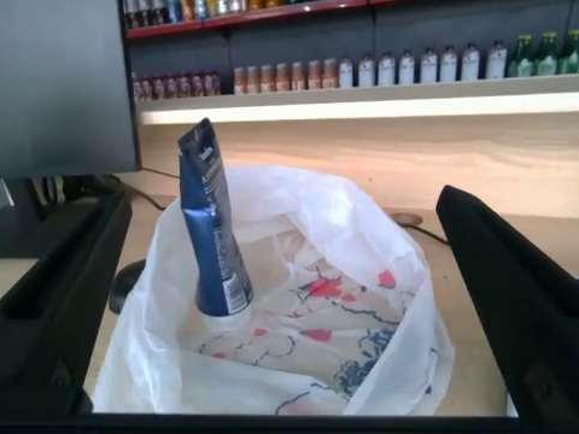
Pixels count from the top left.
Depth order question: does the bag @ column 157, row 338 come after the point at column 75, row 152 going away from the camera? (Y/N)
N.
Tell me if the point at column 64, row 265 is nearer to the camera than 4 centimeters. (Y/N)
N.
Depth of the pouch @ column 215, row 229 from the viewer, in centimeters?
30.7 centimeters.
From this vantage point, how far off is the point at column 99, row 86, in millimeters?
508 millimeters.
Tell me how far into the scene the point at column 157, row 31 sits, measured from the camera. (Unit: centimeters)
193.2 centimeters.
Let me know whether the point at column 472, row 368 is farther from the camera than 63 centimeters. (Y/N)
N.
